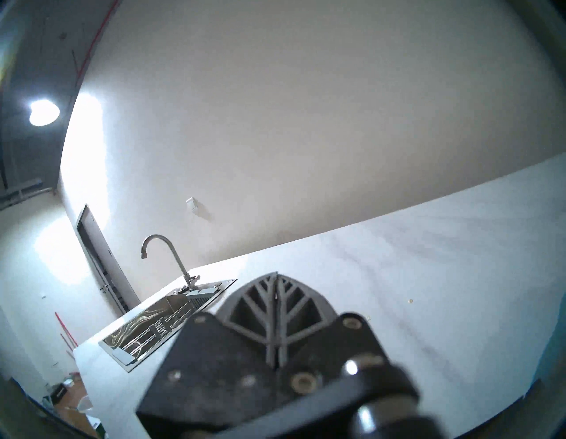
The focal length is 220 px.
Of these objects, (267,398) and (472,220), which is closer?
(267,398)

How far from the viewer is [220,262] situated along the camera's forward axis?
3.922 feet

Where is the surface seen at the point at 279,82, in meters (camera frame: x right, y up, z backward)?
(-0.001, 0.561, -0.854)

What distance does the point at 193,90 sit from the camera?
105.8 cm

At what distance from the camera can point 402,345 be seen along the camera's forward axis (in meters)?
0.241

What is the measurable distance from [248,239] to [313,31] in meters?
1.030

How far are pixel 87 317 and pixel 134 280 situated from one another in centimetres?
119.2

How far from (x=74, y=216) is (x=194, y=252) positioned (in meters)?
2.558

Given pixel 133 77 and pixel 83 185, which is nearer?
pixel 133 77

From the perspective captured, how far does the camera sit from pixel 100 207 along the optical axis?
2.032 m

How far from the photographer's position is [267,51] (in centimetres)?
82.6

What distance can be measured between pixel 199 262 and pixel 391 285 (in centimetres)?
142.5

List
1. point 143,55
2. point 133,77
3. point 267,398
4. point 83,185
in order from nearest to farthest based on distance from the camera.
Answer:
point 267,398
point 143,55
point 133,77
point 83,185

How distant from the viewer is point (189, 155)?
4.034ft

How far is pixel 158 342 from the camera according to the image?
1.838 ft

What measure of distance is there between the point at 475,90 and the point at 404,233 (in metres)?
0.569

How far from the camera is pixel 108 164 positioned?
1.682 meters

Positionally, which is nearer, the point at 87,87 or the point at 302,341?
the point at 302,341

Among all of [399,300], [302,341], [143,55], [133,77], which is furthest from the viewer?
[133,77]

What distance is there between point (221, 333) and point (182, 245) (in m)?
1.664

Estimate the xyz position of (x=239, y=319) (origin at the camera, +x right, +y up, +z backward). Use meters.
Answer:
(-0.016, -0.041, -0.084)

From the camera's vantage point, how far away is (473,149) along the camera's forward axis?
0.627 m

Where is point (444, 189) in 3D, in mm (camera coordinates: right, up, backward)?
(600, 100, -719)
